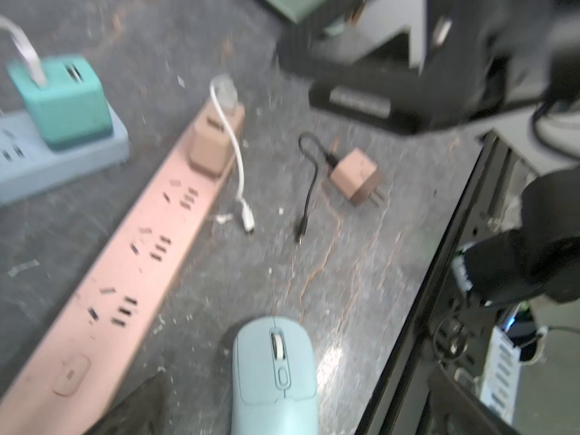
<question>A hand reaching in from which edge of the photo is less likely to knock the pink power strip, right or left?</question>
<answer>right</answer>
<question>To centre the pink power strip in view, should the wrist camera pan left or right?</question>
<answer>left</answer>
